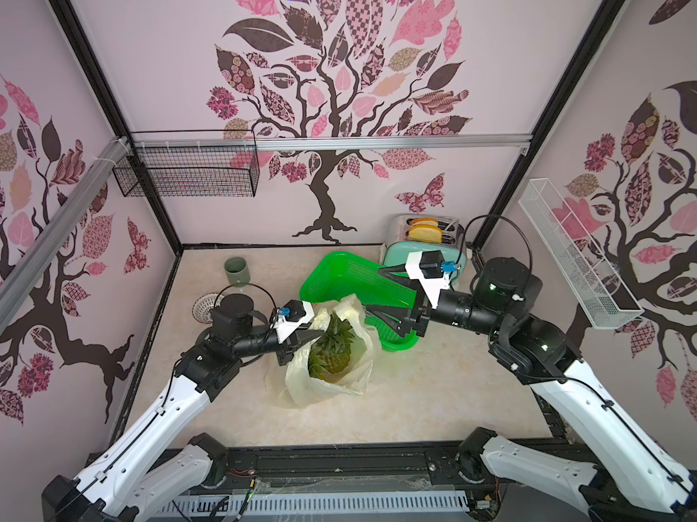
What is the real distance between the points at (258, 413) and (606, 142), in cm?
107.5
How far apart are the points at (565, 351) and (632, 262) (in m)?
0.44
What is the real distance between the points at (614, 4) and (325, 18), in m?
0.63
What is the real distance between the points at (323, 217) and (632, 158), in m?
0.82
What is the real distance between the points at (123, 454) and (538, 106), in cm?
122.8
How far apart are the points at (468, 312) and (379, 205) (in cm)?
74.6
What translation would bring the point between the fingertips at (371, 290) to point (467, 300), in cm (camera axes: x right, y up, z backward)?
13.6, -1.3, 6.2
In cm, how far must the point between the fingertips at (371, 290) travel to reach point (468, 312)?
15.5
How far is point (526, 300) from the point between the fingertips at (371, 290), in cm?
22.6
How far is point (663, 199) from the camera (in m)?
0.61
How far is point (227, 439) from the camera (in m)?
0.80
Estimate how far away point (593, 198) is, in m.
0.76
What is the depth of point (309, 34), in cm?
75.2
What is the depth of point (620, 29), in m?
0.71
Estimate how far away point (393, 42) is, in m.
0.77
